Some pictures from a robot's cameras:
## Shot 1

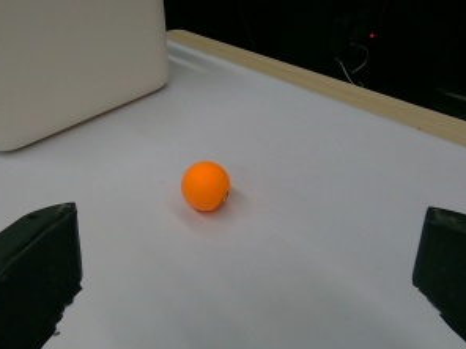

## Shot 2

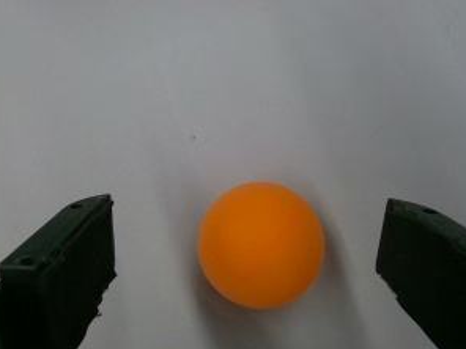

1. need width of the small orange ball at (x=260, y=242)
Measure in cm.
3.9 centimetres
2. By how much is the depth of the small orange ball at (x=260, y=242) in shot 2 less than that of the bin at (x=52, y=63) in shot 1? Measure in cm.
24.1 centimetres
